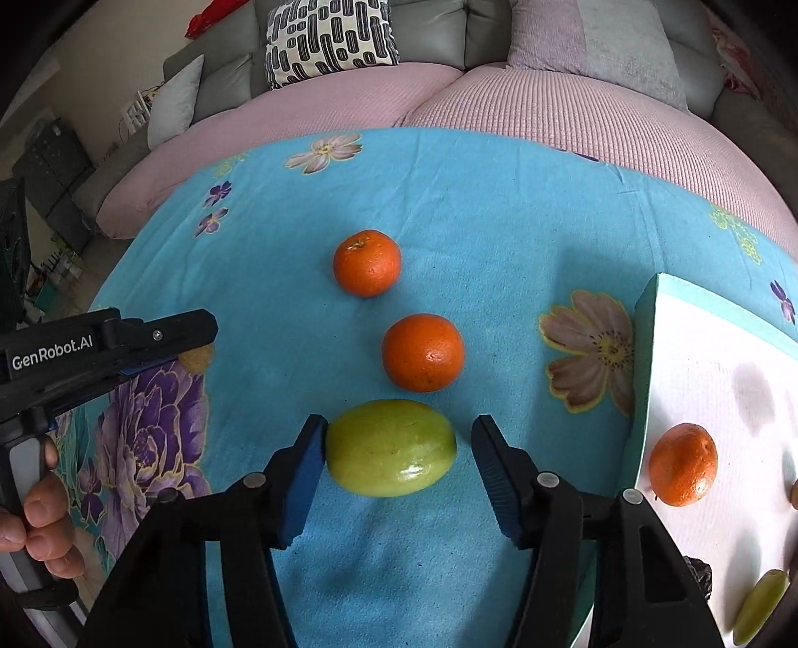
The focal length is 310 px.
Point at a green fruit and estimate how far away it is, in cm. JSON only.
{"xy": [386, 448], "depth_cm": 10.1}
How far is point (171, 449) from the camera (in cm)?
14.4
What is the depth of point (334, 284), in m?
0.180
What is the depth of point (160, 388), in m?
0.166
